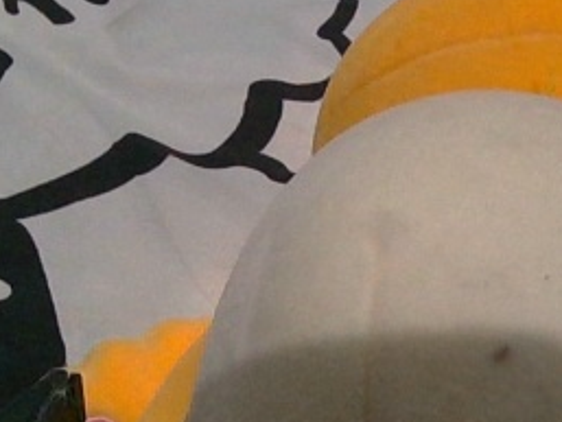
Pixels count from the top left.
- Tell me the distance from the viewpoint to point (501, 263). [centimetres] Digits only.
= 7.4
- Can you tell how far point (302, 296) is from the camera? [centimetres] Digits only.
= 8.0
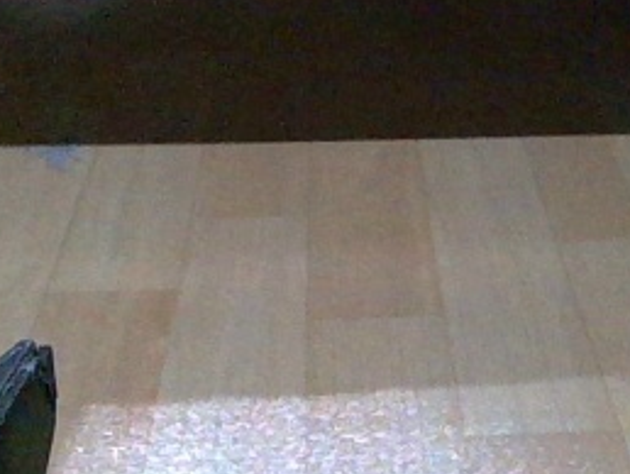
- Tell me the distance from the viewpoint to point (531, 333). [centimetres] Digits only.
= 92.4
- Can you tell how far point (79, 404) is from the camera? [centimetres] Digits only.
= 88.0
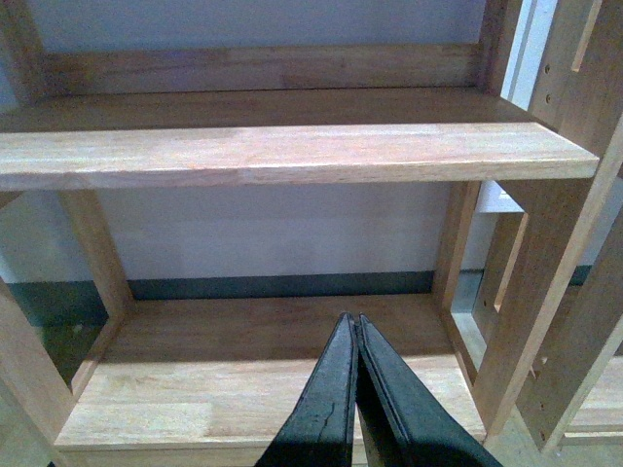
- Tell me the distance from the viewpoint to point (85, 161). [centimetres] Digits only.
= 34.3
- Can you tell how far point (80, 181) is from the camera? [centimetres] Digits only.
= 32.7
